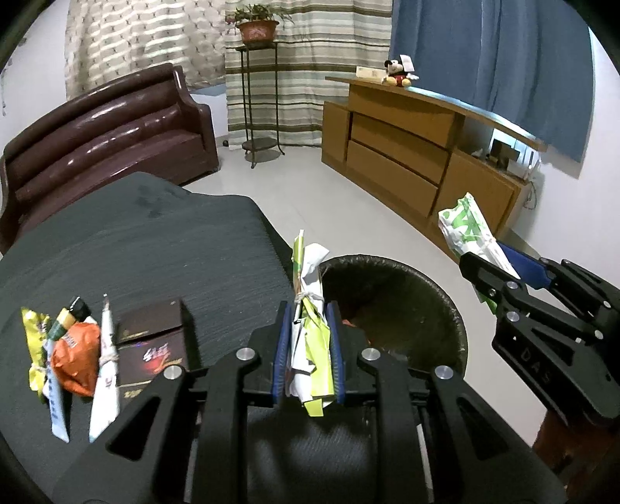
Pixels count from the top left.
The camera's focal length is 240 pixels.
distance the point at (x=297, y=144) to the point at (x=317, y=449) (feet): 6.9
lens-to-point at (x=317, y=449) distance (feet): 0.3
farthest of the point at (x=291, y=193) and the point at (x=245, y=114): point at (x=245, y=114)
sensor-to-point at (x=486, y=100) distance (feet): 2.8
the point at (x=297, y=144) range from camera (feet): 6.3
